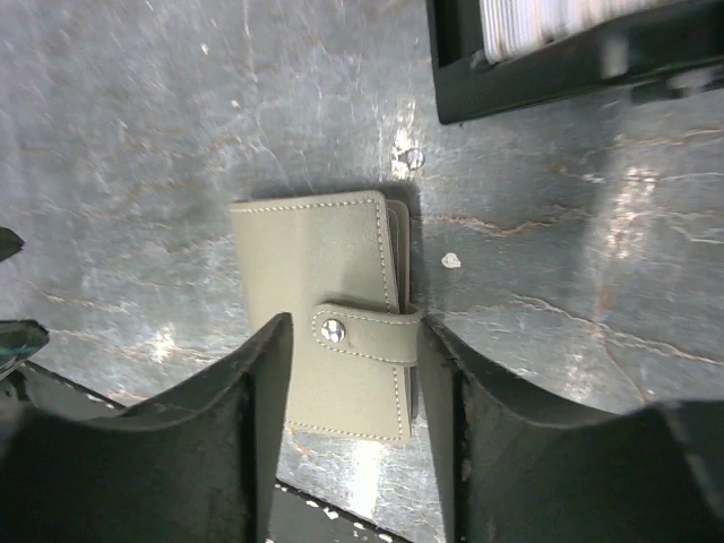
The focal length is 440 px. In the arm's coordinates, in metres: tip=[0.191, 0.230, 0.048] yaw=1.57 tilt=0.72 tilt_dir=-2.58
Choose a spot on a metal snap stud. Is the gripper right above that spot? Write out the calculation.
Metal snap stud: pixel (333, 328)
Where the gripper would land: (377, 305)
Error right in the picture ≈ -0.016 m
Error up in the picture ≈ -0.011 m
Picture right, in the arm's axes = (cos(yaw), sin(yaw)) = (cos(1.57), sin(1.57)) = (0.001, 1.000)
Picture up, in the arm's axes = (-sin(yaw), cos(yaw)) = (-1.000, 0.001)
Move = error right × picture right + error up × picture up = -0.016 × (0.001, 1.000) + (-0.011) × (-1.000, 0.001) = (0.011, -0.016) m
Target = tip + move = (0.191, 0.230) + (0.011, -0.016) = (0.202, 0.214) m
Length of the move = √(0.011² + (-0.016)²) = 0.019 m
Lined up (within 0.02 m)? 0.019 < 0.02, so yes
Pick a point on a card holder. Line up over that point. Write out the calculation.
Card holder: pixel (322, 259)
Where the gripper would land: (377, 305)
Error right in the picture ≈ -0.023 m
Error up in the picture ≈ 0.015 m
Picture right, in the arm's axes = (cos(yaw), sin(yaw)) = (cos(1.57), sin(1.57)) = (0.001, 1.000)
Picture up, in the arm's axes = (-sin(yaw), cos(yaw)) = (-1.000, 0.001)
Move = error right × picture right + error up × picture up = -0.023 × (0.001, 1.000) + 0.015 × (-1.000, 0.001) = (-0.015, -0.023) m
Target = tip + move = (0.191, 0.230) + (-0.015, -0.023) = (0.176, 0.207) m
Length of the move = √((-0.015)² + (-0.023)²) = 0.027 m
Lined up before moving (within 0.02 m)? 0.027 ≥ 0.02, so no
